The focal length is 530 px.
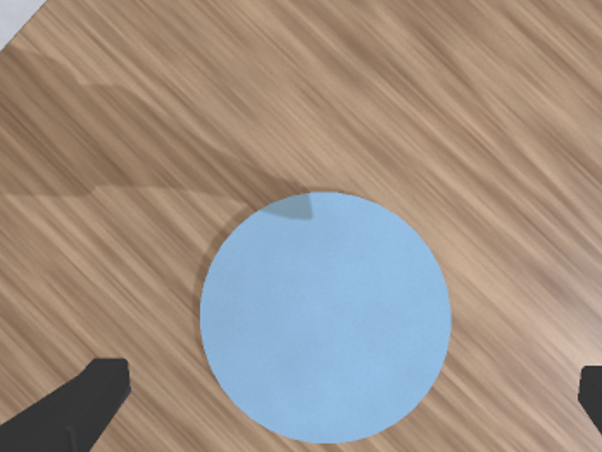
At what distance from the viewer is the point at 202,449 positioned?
20.2 cm

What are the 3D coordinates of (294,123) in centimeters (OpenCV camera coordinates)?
(-0.2, -3.7, 19.1)

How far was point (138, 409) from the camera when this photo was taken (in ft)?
0.67

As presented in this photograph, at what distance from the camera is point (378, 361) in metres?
0.19

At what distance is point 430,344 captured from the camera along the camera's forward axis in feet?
0.61

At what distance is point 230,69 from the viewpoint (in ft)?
0.64

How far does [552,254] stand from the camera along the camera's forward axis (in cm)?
18.1

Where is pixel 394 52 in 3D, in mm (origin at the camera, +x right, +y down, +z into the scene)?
(33, -62, 185)

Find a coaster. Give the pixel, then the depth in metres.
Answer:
(325,318), 0.190 metres

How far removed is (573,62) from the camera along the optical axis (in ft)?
0.58

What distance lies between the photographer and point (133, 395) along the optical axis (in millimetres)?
205
